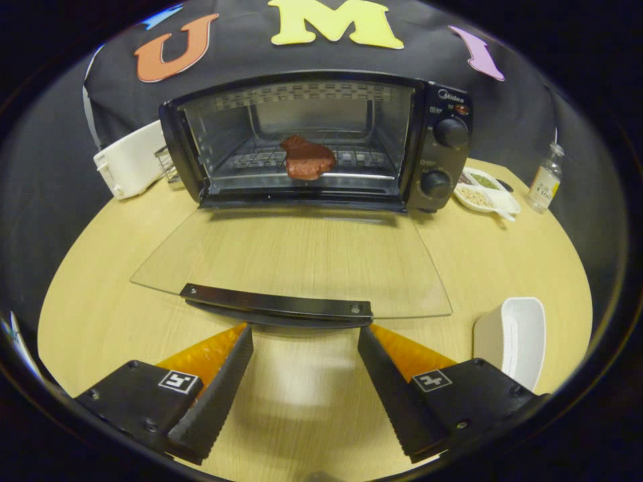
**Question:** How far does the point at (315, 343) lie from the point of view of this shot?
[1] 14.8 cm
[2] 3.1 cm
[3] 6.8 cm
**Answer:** [1] 14.8 cm

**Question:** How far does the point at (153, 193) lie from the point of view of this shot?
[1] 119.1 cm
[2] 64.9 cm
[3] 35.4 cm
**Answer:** [3] 35.4 cm

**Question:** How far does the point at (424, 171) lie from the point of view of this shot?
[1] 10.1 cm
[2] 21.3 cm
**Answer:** [2] 21.3 cm

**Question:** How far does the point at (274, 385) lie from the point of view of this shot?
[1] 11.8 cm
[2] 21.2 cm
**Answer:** [1] 11.8 cm

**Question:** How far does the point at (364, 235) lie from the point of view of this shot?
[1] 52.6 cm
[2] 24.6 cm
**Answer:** [2] 24.6 cm

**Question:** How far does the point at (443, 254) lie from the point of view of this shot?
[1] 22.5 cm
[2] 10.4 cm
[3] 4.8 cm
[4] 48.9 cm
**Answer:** [1] 22.5 cm

